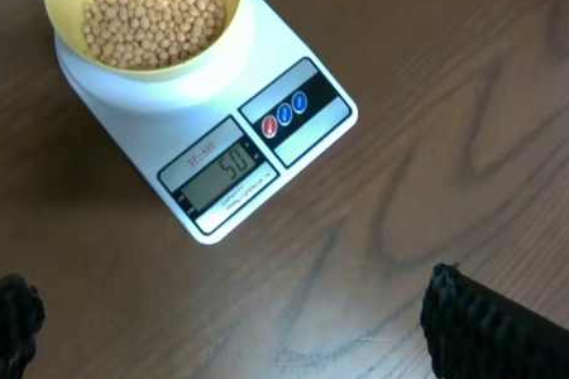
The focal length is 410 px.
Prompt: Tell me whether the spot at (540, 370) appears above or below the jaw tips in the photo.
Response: Below.

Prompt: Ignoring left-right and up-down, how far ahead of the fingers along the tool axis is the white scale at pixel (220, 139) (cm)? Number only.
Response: 19.2

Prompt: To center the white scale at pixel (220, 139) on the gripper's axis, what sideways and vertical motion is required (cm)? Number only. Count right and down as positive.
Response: -0.8, 4.7

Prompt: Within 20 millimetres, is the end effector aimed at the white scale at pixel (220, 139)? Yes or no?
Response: No.

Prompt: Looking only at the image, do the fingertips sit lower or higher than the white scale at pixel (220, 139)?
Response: Lower.

